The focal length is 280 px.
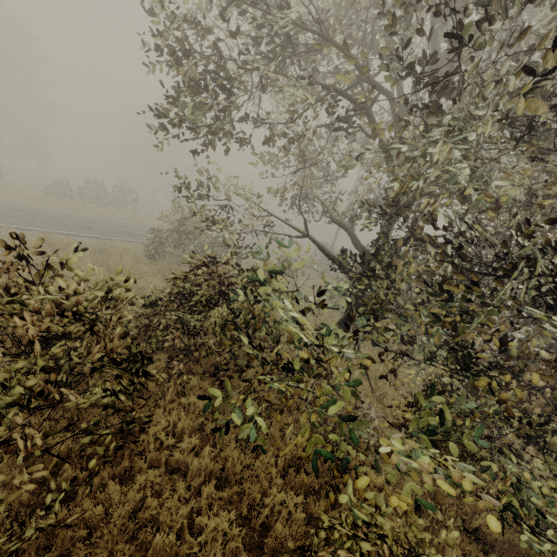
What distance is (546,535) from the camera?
138 inches

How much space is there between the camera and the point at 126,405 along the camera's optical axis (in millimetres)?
3664

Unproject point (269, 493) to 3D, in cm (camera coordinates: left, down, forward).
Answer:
(14, 322, 418)

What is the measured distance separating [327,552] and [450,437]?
1.78 meters

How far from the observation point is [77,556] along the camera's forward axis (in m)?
2.80

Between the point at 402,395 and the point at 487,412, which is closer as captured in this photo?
the point at 487,412

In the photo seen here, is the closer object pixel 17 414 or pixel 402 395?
pixel 17 414

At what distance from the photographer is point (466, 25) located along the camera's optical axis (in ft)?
7.22

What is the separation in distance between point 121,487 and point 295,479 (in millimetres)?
2576

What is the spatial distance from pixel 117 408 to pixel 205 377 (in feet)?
7.81

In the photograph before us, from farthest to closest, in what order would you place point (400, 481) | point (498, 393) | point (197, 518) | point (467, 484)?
point (400, 481) > point (498, 393) > point (197, 518) > point (467, 484)

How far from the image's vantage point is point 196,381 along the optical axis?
227 inches

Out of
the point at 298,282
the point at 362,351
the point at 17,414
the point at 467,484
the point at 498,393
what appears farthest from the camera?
the point at 298,282

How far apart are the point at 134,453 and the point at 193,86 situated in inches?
243

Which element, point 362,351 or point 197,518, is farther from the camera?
point 362,351

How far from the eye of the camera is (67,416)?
432 cm

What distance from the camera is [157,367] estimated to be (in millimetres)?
6574

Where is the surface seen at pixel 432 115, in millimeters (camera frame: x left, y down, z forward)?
(-1991, -2103, 3590)

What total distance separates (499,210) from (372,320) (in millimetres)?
2625

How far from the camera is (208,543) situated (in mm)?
3365

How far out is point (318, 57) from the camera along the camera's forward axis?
554cm
